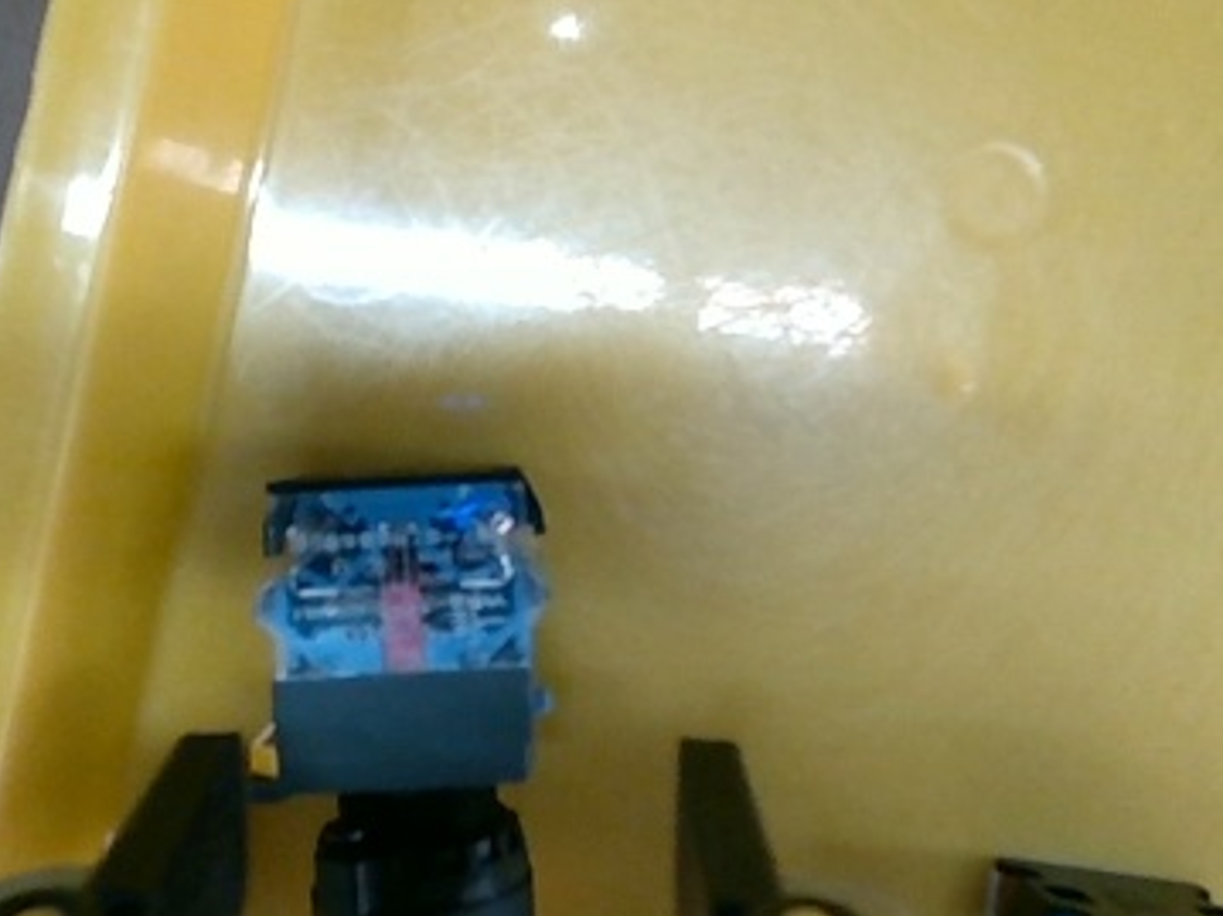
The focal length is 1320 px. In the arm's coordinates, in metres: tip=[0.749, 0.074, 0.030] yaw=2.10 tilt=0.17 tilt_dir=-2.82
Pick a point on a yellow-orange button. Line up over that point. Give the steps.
Yellow-orange button: pixel (413, 686)
Going straight down, the gripper lands at: (467, 802)
Offset right in the picture ≈ -0.006 m
Offset up in the picture ≈ 0.015 m
Picture right, in the arm's axes = (cos(yaw), sin(yaw)) = (cos(2.10), sin(2.10)) = (-0.505, 0.863)
Picture up, in the arm's axes = (-sin(yaw), cos(yaw)) = (-0.863, -0.505)
Move = offset right × picture right + offset up × picture up = -0.006 × (-0.505, 0.863) + 0.015 × (-0.863, -0.505) = (-0.010, -0.013) m
Target = tip + move = (0.749, 0.074) + (-0.010, -0.013) = (0.739, 0.061) m
Length of the move = √((-0.010)² + (-0.013)²) = 0.016 m
Lined up already (within 0.02 m)? 0.016 < 0.02, so yes
